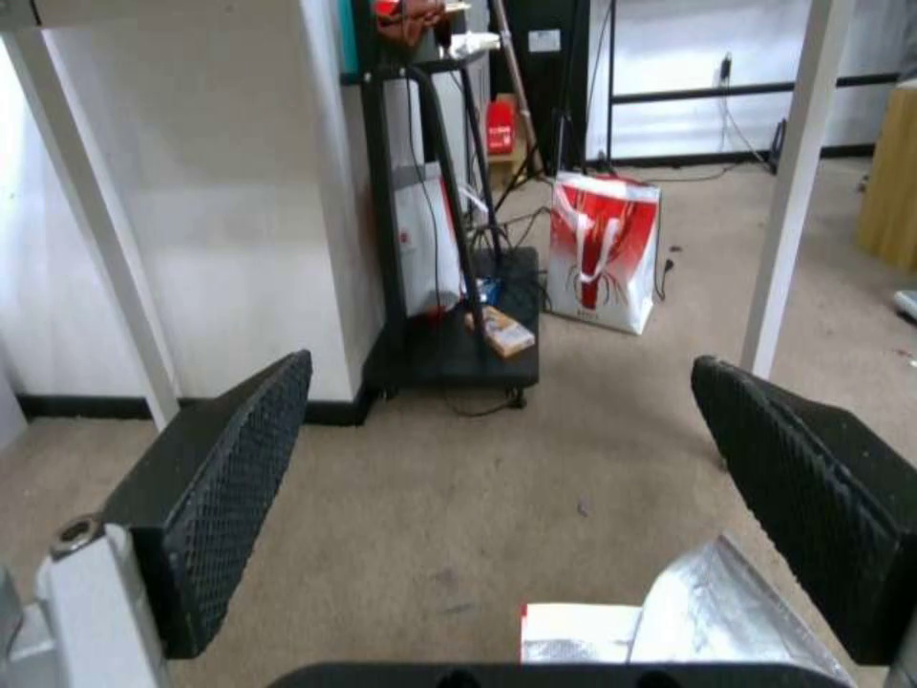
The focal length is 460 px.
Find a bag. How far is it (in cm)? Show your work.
Pixel: (603, 216)
Endpoints: (550, 250), (655, 257)
Span in pixels = sqrt((655 - 550)**2 + (257 - 250)**2) = 105 px
Real span ~ 28.2 cm
Distance from the camera = focal length * real span / span in pixels = 460 * 28.2 / 105 = 123.5 cm
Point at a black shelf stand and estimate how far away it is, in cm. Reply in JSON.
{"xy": [418, 352], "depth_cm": 113.9}
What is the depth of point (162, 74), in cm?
84.7
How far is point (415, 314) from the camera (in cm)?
120.6
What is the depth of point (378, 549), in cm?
80.6
